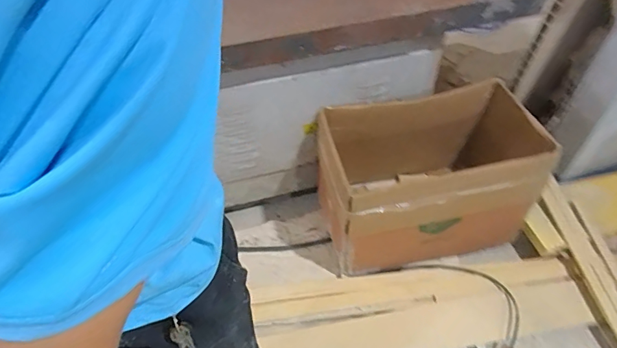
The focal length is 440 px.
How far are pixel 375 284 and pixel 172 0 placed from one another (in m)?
1.330

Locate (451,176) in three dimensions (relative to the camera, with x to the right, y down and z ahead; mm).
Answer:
(389, 8, 1198)

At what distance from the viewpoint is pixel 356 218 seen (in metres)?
1.162

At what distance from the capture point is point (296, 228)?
62.36 inches

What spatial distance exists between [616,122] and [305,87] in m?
1.028

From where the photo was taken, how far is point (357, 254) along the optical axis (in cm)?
129.5

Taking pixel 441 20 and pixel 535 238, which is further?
pixel 535 238

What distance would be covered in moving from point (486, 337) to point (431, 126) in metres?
0.678

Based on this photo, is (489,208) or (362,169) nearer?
(489,208)

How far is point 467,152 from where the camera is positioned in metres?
1.587

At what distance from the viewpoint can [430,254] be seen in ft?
4.557

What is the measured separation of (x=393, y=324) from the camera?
1.313m

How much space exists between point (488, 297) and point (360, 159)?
574 mm

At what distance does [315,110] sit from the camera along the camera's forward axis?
1.327 metres

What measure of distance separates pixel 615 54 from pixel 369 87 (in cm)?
69.2

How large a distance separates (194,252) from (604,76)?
4.379ft

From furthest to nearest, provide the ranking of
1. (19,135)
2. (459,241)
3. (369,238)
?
(459,241)
(369,238)
(19,135)

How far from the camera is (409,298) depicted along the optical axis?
1351 millimetres

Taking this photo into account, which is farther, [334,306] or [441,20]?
[334,306]

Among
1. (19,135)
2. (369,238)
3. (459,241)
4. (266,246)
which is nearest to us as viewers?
(19,135)

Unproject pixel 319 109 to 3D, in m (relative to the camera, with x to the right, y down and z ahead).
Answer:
(0.032, -0.194, 1.328)

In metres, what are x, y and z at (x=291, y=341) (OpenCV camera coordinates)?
(-0.049, 0.500, 1.315)

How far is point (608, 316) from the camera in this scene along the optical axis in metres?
1.284
